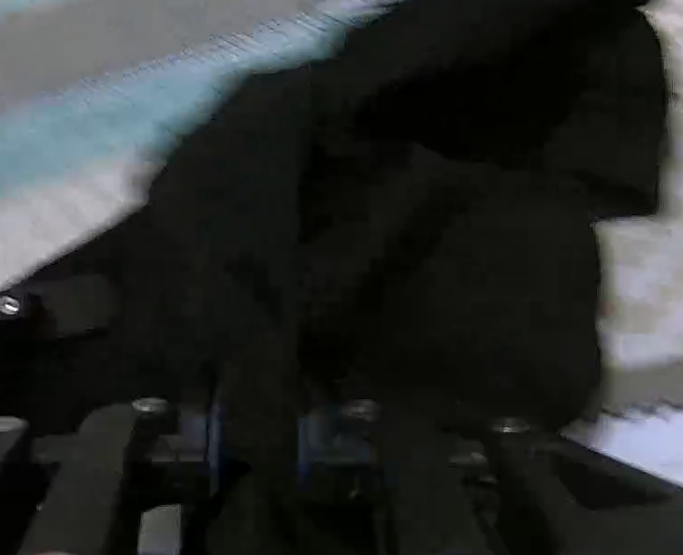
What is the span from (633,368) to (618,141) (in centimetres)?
8.9

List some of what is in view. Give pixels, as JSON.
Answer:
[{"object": "pants", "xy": [450, 141]}]

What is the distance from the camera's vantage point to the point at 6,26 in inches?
29.10

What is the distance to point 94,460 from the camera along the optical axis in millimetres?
78

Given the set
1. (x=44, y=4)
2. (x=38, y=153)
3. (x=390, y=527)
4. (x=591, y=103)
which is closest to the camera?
(x=390, y=527)

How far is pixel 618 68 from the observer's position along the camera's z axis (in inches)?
9.79

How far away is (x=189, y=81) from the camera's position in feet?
1.798

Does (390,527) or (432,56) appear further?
(432,56)

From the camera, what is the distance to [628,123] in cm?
25.1

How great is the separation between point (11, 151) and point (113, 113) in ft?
0.450

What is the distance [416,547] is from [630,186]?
0.727 ft

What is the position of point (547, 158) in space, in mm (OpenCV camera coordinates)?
(80, -44, 250)

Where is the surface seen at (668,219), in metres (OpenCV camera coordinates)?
(0.139, -0.021, 0.262)

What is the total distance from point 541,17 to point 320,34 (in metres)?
0.304

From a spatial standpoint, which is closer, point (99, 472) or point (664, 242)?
point (99, 472)

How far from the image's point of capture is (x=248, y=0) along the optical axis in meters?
0.560

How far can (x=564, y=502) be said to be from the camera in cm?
7.1

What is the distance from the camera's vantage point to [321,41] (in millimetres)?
504
